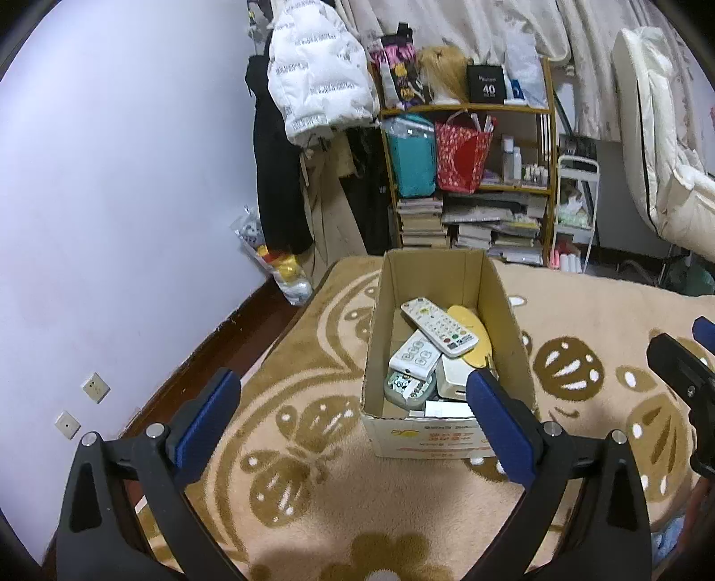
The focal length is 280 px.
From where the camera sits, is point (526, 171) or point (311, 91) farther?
point (526, 171)

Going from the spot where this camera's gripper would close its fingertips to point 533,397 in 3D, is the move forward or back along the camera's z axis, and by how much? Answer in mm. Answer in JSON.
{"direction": "forward", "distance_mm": 45}

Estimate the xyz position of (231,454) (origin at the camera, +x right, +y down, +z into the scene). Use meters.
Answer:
(-0.161, 0.215, 0.291)

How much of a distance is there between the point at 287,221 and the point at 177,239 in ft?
1.476

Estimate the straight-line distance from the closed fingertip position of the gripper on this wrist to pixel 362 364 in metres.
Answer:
0.278

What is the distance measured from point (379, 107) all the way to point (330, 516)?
113.3cm

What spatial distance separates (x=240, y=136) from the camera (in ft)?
3.399

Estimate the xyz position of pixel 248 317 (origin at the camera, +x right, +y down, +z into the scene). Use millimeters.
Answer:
(-510, 125, 1261)

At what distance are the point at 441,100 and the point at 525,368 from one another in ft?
3.495

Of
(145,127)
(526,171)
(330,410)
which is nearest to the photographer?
(330,410)

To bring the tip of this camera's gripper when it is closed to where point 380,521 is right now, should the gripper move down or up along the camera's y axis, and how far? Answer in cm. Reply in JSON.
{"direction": "down", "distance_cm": 19.2}

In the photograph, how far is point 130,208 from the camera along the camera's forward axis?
0.704 meters

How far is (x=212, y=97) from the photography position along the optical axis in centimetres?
86.0

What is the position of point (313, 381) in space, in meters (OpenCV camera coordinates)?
(-0.059, 0.130, 0.384)

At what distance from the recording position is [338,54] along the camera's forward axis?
0.634 m

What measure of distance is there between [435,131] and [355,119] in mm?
344

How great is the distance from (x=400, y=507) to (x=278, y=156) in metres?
1.058

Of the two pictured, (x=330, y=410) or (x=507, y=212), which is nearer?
(x=330, y=410)

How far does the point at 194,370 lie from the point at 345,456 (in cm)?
101.4

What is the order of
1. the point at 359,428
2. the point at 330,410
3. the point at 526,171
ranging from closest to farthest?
the point at 359,428, the point at 330,410, the point at 526,171

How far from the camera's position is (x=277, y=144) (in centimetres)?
89.0

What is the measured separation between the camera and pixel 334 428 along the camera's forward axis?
0.311m

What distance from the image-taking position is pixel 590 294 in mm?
382

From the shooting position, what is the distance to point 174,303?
3.043ft

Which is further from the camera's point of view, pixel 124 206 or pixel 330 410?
pixel 124 206

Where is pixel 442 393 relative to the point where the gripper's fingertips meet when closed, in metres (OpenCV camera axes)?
(0.097, 0.077, 0.147)

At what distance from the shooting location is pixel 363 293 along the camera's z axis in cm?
54.1
